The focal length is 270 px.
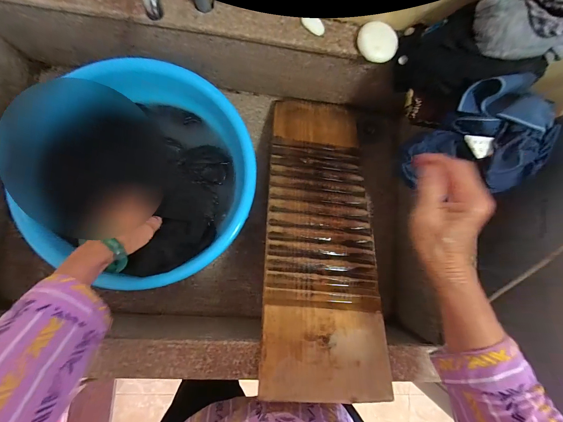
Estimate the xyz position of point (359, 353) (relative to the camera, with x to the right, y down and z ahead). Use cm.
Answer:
(10.3, 18.8, 35.6)

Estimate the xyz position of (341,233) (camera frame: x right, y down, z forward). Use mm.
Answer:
(99, 37, 444)

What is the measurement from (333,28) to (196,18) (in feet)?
0.665

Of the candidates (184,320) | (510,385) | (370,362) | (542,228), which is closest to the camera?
(510,385)

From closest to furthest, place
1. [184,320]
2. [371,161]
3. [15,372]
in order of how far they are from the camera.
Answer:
[15,372], [184,320], [371,161]

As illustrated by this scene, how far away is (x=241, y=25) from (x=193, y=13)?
0.068 metres

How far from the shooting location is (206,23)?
385mm

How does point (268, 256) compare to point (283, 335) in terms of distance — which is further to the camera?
point (268, 256)

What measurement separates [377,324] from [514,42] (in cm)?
38.6

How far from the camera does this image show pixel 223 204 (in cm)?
47.5

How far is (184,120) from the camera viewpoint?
485 millimetres

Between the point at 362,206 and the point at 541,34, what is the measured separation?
0.294m

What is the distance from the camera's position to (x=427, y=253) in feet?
0.891

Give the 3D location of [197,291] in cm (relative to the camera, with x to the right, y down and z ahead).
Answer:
(-16.3, 15.6, 52.1)

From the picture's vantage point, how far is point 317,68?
47.1cm

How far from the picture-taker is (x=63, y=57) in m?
0.467

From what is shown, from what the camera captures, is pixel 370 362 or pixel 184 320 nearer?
pixel 370 362

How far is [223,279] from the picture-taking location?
53.3 cm

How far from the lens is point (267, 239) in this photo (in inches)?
16.50

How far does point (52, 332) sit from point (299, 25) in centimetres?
48.3

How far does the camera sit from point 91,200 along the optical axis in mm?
430

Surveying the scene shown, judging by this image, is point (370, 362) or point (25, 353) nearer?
point (25, 353)

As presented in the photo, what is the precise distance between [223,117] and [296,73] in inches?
6.33
